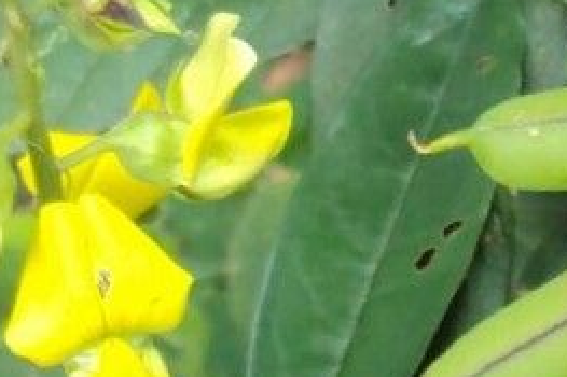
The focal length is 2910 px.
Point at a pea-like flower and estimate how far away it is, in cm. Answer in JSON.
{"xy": [212, 119], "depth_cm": 32.8}
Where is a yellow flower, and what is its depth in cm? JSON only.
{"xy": [91, 283], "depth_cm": 31.9}
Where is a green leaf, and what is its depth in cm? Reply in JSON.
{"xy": [384, 205], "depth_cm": 35.5}
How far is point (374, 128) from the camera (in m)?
0.354
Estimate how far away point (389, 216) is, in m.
0.354
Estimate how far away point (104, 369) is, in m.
0.328
